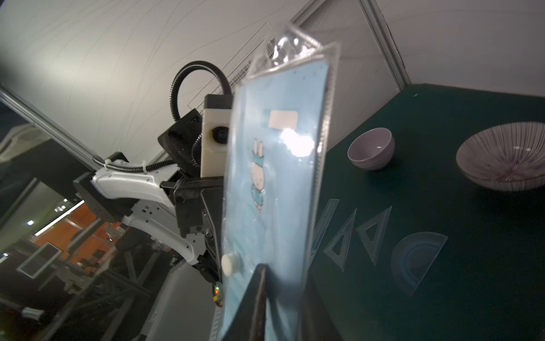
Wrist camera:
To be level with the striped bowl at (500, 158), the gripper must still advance 22.2 cm.
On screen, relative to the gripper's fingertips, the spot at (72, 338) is lower.
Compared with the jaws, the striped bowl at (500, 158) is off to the right.
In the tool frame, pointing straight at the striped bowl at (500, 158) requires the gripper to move down.
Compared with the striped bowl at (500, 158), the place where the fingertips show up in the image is lower.
